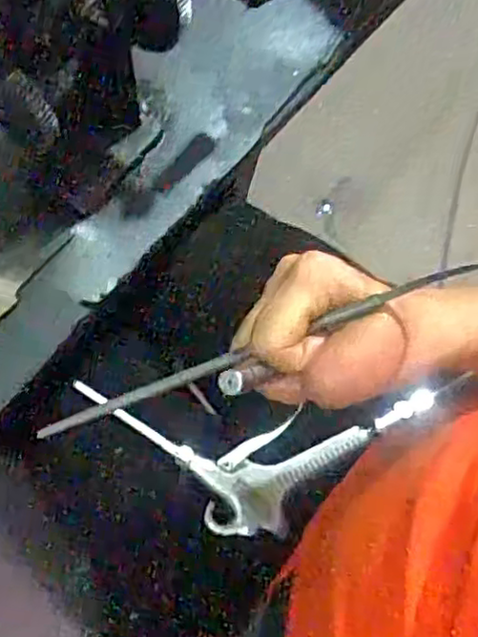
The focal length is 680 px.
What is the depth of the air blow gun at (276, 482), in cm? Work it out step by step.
Edge pixels: (114, 415), (457, 385)
Real size ≈ 22.3 cm
Size in the image = √((457 − 114)² + (415 − 385)²) = 344 px
Distance = focal length × real size ÷ size in the image = 680 × 22.3 ÷ 344 = 44.1 cm
